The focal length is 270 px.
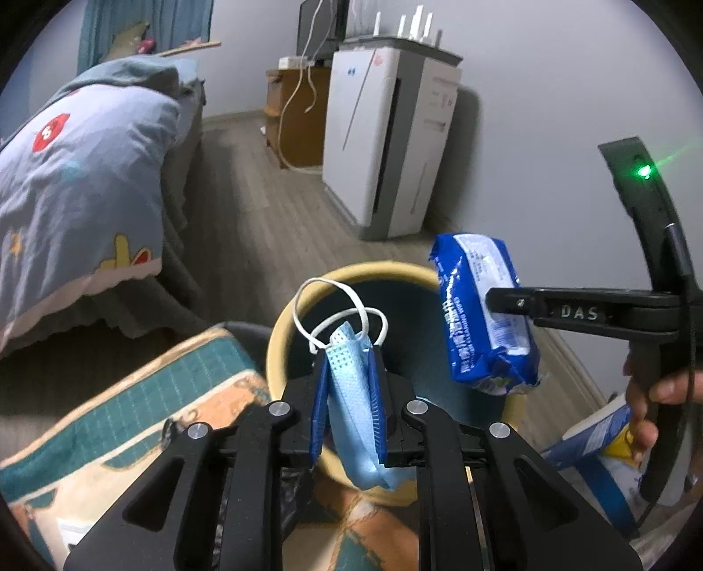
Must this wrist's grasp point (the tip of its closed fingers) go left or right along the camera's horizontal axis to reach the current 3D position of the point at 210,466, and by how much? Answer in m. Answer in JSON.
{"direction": "left", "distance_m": 0.038}

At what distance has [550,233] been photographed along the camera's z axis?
512 mm

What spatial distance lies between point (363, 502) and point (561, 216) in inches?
25.97

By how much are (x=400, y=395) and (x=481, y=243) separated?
0.17m

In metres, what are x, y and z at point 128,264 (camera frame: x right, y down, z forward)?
(-0.252, -0.029, 0.227)

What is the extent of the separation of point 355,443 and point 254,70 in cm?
298.8

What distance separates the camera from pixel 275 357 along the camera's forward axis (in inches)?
8.86

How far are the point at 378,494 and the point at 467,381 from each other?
10.5 centimetres

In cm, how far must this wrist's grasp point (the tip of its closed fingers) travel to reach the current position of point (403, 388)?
4.5

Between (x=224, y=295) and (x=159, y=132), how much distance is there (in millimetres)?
442

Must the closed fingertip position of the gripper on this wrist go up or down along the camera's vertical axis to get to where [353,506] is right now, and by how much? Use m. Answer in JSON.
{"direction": "down", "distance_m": 0.139}

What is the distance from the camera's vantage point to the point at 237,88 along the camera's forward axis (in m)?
1.94

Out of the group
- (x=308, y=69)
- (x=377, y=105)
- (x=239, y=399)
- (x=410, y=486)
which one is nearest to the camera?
(x=410, y=486)

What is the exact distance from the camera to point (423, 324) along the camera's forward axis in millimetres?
367

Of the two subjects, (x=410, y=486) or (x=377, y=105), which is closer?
(x=410, y=486)

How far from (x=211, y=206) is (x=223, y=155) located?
675 mm

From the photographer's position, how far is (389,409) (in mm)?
78

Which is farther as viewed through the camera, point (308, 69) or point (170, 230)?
point (308, 69)

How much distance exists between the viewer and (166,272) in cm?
38.2

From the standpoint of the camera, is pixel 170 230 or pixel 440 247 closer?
pixel 440 247

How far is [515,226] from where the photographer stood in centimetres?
60.7

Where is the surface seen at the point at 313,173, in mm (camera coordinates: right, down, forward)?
(-178, -546, 1172)

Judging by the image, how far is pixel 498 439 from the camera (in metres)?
0.06

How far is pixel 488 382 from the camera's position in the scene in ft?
0.54

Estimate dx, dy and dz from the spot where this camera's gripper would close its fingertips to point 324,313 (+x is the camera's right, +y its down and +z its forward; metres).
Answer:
(-0.030, -0.009, 0.174)

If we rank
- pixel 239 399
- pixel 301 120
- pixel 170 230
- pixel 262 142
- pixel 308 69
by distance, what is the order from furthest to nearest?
pixel 262 142, pixel 301 120, pixel 308 69, pixel 170 230, pixel 239 399

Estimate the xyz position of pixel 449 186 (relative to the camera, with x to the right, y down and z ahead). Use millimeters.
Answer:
(315, -334, 784)
